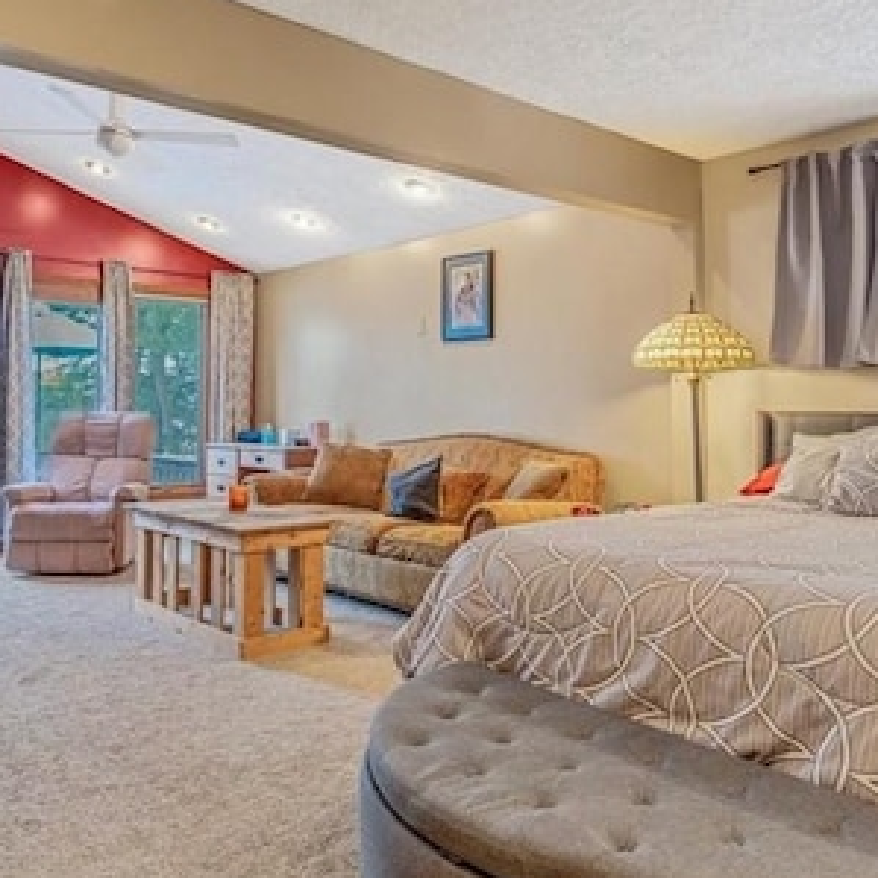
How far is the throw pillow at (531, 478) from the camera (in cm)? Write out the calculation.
Edge pixels: (502, 498), (568, 468)
Real size ≈ 39.1 cm
Size in the image = √((568 − 502)² + (498 − 468)²) = 72 px
Focal length ≈ 890 px
Depth = focal length × real size / size in the image = 890 × 39.1 / 72 = 483.3 cm
